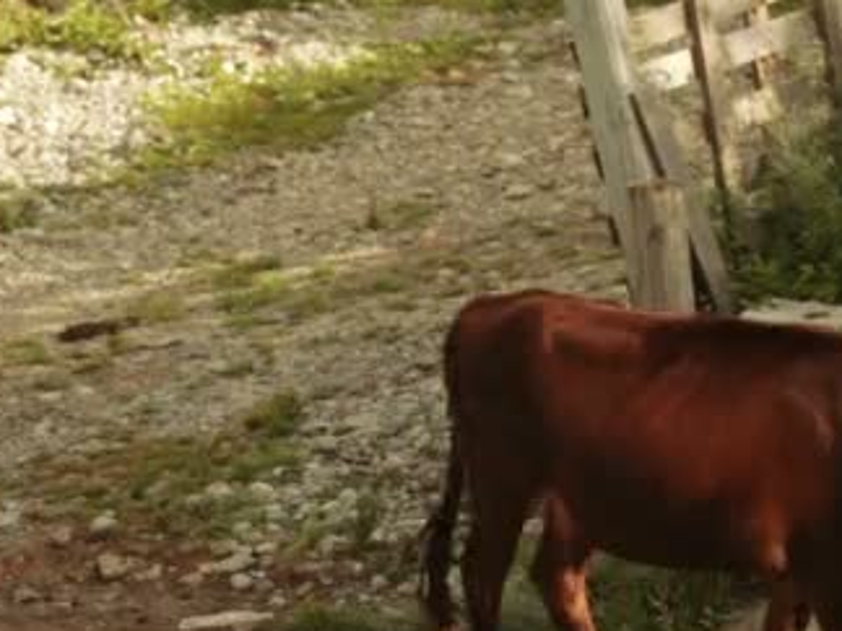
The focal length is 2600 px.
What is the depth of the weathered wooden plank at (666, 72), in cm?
1078.1
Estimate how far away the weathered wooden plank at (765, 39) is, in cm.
1082.0
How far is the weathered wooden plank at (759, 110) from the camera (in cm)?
1079.7
